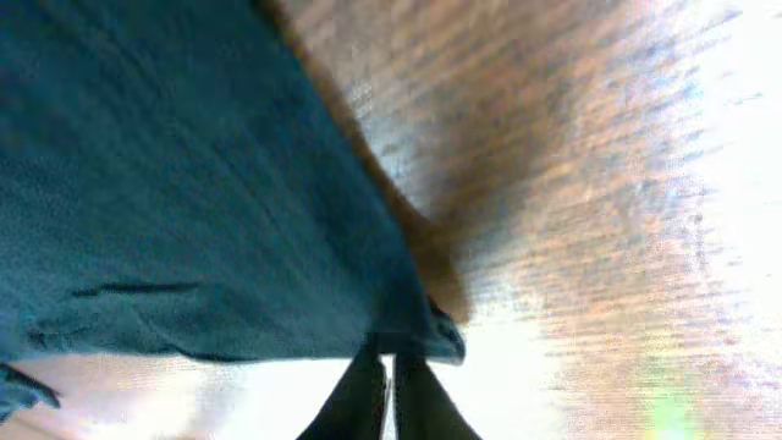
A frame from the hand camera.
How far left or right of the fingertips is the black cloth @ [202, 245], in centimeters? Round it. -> Left: 4 centimeters
